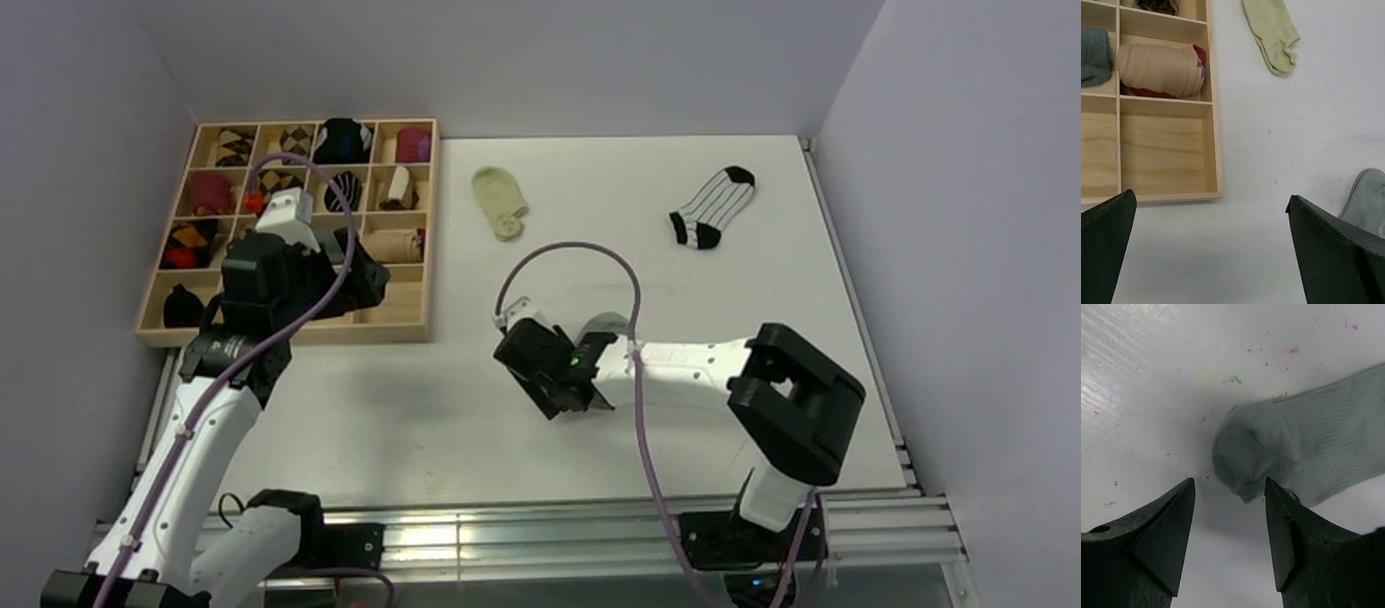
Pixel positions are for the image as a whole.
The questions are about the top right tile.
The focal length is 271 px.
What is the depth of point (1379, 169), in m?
0.472
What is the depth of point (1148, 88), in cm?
31.0
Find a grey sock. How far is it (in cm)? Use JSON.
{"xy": [1368, 199], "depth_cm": 44.9}
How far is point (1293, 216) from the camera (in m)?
0.142
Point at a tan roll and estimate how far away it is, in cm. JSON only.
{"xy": [1161, 69], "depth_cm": 30.2}
